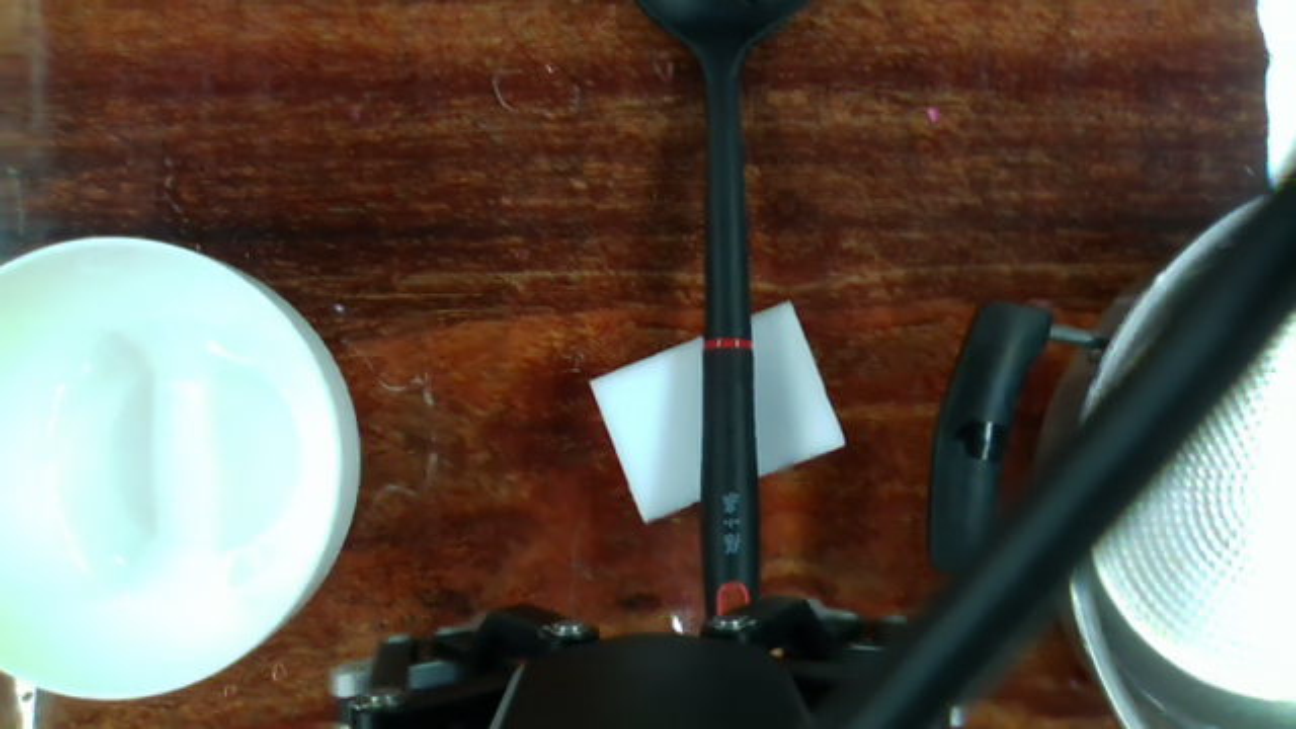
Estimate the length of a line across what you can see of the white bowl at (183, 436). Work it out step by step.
Physical size ~ 17.5 cm
Edges: (179, 248), (179, 687)
Size in the image = 687 - 248 = 439 px
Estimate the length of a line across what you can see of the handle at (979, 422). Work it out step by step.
Physical size ~ 10.2 cm
Edges: (937, 569), (1013, 307)
Size in the image = sqrt((1013 - 937)**2 + (569 - 307)**2) = 273 px
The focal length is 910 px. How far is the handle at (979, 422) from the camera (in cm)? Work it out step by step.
Distance = focal length * physical size / size in the image = 910 * 10.2 / 273 = 34.0 cm
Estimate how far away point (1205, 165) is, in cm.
44.7
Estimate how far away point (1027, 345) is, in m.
0.342
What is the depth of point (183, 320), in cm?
42.3
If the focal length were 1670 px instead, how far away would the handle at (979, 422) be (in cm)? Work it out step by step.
Distance = focal length * physical size / size in the image = 1670 * 10.2 / 273 = 62.4 cm
